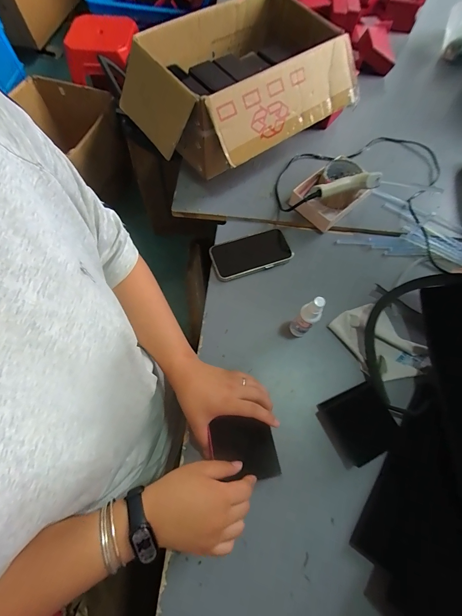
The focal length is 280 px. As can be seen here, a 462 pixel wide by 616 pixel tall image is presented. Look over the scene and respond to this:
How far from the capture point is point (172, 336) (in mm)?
399

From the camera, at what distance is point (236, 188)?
2.012 ft

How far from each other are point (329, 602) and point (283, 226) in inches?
22.74

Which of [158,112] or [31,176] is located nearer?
[31,176]

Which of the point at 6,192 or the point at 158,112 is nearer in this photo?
the point at 6,192

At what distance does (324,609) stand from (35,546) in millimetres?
341

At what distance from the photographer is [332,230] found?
22.78 inches

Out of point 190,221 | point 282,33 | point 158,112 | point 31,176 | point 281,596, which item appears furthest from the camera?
point 190,221

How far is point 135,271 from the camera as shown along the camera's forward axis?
38.5 cm

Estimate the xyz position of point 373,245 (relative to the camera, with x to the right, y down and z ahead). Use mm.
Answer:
(282, -124, 563)

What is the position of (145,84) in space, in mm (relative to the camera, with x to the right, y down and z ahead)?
(-157, -412, 522)

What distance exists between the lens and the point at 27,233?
20.5 cm

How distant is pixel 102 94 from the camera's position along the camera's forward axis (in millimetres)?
1218

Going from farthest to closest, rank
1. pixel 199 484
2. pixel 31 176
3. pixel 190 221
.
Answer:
pixel 190 221
pixel 199 484
pixel 31 176

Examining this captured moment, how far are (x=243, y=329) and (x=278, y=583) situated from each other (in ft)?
1.12

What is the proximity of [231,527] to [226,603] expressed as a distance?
0.423 ft

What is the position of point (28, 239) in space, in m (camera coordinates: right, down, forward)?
(-0.146, -0.050, 0.206)

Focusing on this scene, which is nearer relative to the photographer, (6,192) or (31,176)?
(6,192)

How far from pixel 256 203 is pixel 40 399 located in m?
0.52

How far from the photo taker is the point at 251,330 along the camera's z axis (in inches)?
19.57

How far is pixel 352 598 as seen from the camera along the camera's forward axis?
356 mm

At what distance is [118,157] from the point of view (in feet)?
4.25

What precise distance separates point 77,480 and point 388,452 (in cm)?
38.0
